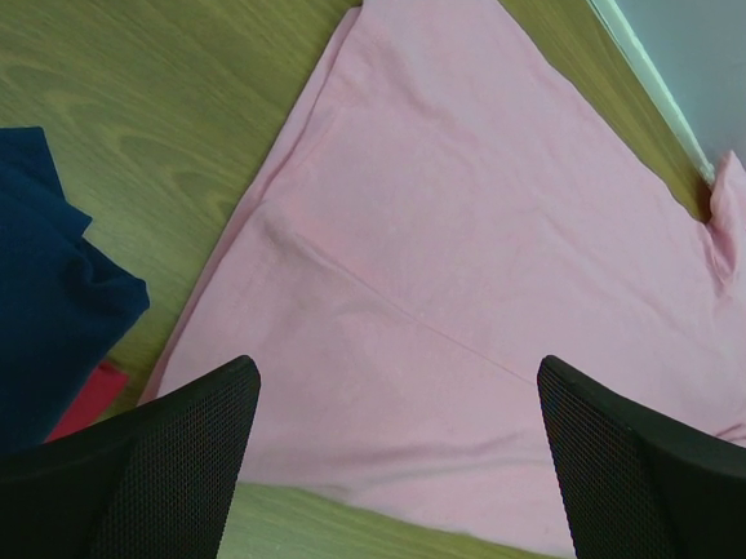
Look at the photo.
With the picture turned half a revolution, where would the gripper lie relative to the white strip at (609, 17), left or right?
right
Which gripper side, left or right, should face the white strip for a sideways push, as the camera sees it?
right
